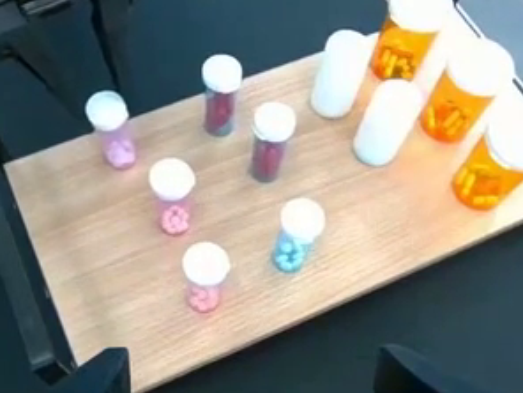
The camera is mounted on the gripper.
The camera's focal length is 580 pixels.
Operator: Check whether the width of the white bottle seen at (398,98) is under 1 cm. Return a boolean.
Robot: False
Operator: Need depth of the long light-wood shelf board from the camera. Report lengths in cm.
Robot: 41.6 cm.
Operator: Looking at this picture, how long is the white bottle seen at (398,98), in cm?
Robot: 6.4 cm.
